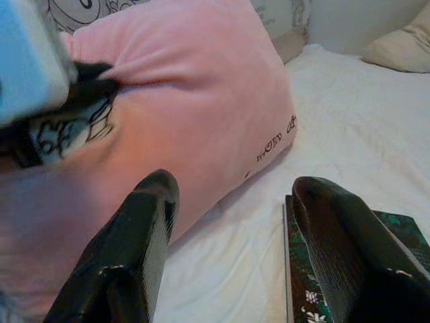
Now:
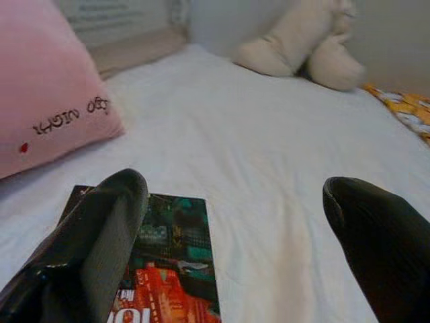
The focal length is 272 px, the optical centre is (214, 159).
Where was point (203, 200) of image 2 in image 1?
[411, 218]
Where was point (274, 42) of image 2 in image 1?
[420, 33]
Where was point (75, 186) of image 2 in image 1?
[286, 196]
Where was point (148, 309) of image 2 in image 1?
out of view
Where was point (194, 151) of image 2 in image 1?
[369, 162]
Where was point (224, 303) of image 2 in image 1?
out of view
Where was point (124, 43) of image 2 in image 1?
hidden
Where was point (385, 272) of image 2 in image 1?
on the gripper
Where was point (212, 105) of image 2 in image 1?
[364, 111]
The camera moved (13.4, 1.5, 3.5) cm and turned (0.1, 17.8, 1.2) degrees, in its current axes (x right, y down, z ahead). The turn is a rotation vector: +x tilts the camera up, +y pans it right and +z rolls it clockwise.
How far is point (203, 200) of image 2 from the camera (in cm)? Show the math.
In image 1: (411, 218)
Lens distortion: small
Without the rotation = (411, 218) rotated by (-0.1, -17.8, -1.2) degrees = (304, 207)
Shift in x = 304 - 203 = 101 px
Pixels from centre = 304 - 214 = 90 px
Depth = (focal length * move right - pixels from centre * move ahead) / shift = (272 * 13.4 - 90 * 3.5) / 101 = (3644.8 - 315) / 101 = 3329.8 / 101 = 33.0 cm
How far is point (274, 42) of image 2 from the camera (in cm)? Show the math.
In image 1: (420, 33)
Lens distortion: small
Without the rotation = (420, 33) rotated by (-0.1, -17.8, -1.2) degrees = (307, 50)
Shift in x = 307 - 274 = 33 px
Pixels from centre = 307 - 214 = 93 px
Depth = (focal length * move right - pixels from centre * move ahead) / shift = (272 * 13.4 - 93 * 3.5) / 33 = (3644.8 - 325.5) / 33 = 3319.3 / 33 = 100.6 cm
